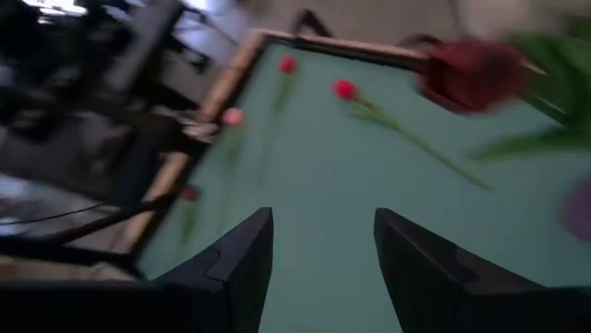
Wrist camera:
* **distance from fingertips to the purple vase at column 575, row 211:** 0.365 meters
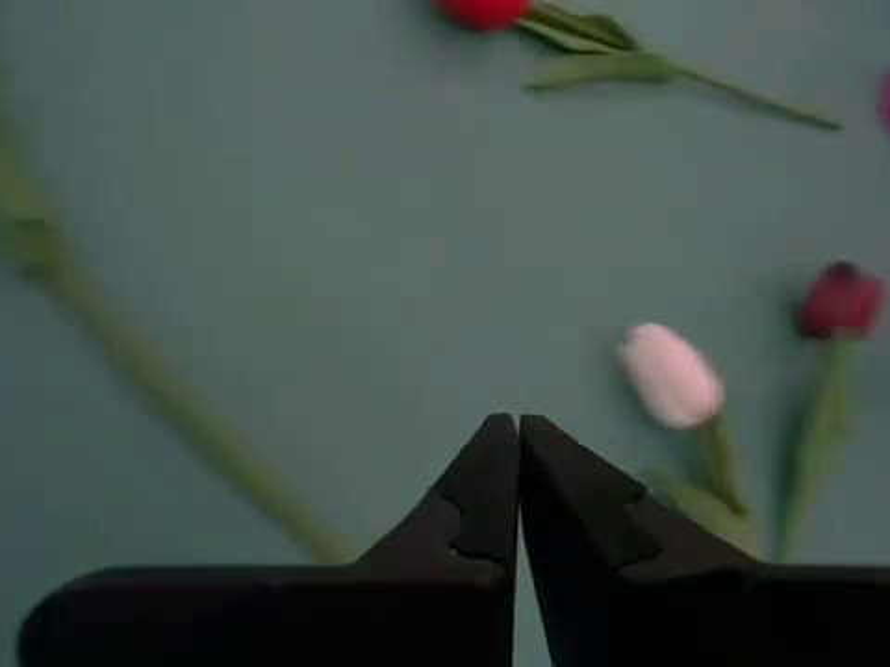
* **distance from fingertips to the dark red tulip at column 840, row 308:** 0.285 meters
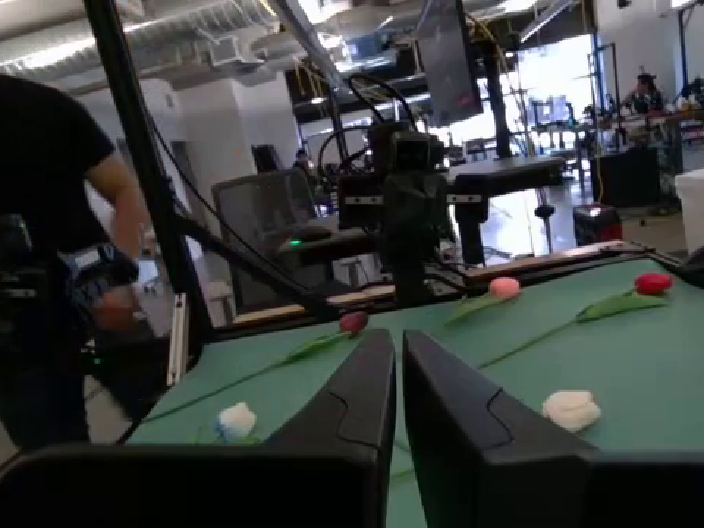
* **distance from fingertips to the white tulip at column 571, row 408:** 0.339 meters
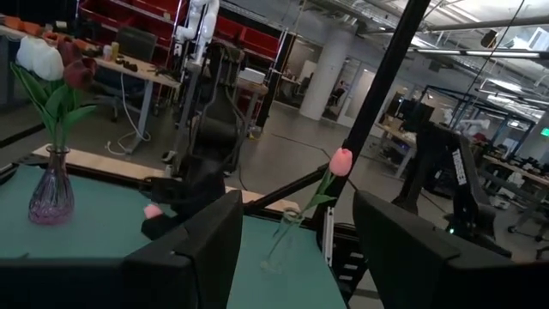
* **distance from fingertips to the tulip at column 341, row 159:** 0.356 meters
